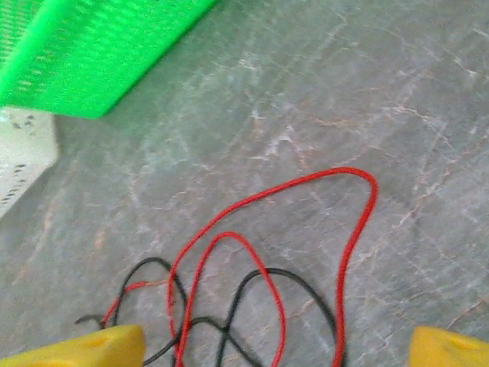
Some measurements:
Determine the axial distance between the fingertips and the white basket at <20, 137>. roughly 27.4 cm
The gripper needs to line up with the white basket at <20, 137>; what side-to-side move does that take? left: 25.6 cm
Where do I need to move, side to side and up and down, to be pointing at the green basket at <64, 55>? left: 15.3 cm; up: 6.3 cm
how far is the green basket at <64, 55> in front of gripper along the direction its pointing roughly 20.5 cm
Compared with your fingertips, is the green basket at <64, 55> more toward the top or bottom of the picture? top
